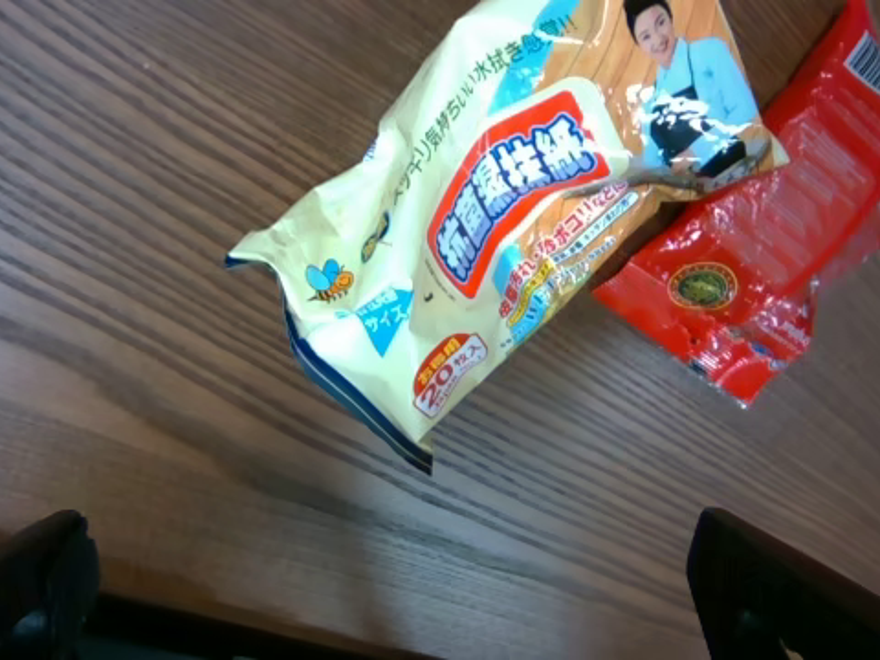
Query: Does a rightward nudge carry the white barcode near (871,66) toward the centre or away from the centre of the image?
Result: Away from the centre.
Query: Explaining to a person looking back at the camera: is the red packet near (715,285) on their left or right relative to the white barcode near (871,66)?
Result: Right.
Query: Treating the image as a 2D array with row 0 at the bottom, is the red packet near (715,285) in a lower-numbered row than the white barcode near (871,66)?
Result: Yes.
